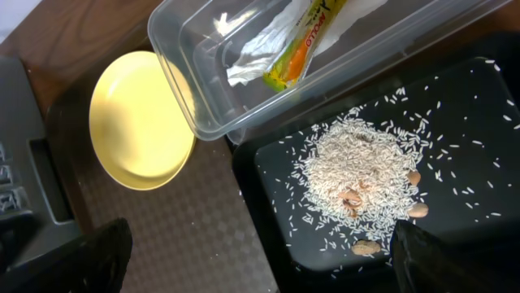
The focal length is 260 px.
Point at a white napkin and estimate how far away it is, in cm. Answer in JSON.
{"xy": [262, 48], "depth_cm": 28.4}
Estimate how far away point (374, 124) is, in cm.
26.5
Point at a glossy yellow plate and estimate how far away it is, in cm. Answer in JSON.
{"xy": [141, 134], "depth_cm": 37.3}
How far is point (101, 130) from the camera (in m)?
0.387
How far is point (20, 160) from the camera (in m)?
0.408
